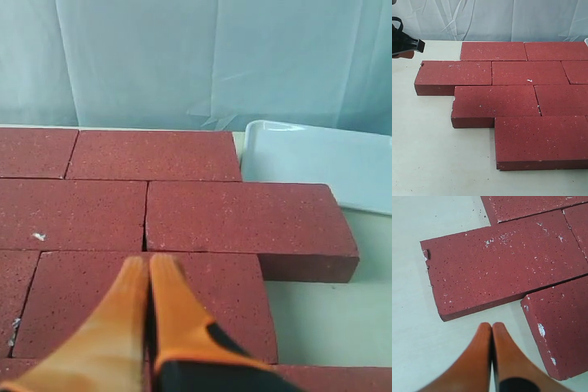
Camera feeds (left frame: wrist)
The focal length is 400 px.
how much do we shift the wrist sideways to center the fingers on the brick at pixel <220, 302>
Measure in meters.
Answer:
0.069 meters right
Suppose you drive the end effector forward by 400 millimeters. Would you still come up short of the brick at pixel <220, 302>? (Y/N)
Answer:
N
